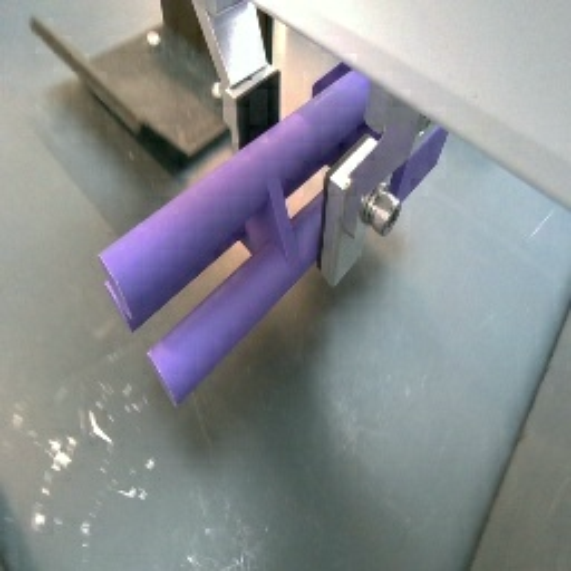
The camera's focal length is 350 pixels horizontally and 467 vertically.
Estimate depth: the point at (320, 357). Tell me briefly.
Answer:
The camera is 16 centimeters from the point at (320, 357).
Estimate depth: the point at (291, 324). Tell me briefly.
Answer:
The camera is 17 centimeters from the point at (291, 324).
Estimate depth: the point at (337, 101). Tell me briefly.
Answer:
The camera is 14 centimeters from the point at (337, 101).
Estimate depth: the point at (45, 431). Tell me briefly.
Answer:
The camera is 14 centimeters from the point at (45, 431).
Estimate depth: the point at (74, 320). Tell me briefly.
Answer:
The camera is 17 centimeters from the point at (74, 320).
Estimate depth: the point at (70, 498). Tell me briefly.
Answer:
The camera is 13 centimeters from the point at (70, 498).
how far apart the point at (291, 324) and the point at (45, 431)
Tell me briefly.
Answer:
I get 11 centimeters.
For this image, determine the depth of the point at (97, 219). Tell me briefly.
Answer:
The camera is 20 centimeters from the point at (97, 219).
